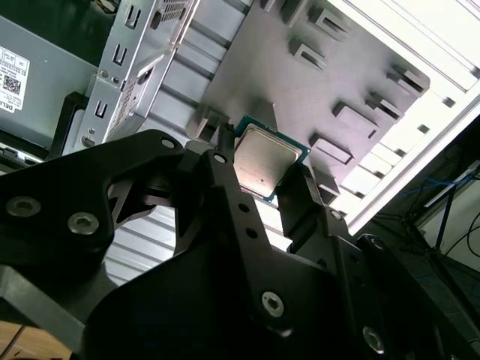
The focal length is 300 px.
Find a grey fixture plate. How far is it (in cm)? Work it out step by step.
Pixel: (260, 70)
Edges: (237, 34), (385, 132)
Span in pixels = sqrt((385 - 237)^2 + (132 - 34)^2) = 178 px
True span: about 21.4 cm
Distance = focal length * true span / span in pixels = 300 * 21.4 / 178 = 36.1 cm
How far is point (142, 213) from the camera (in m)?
0.111
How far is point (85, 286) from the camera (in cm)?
6.3
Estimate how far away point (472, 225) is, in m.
1.363
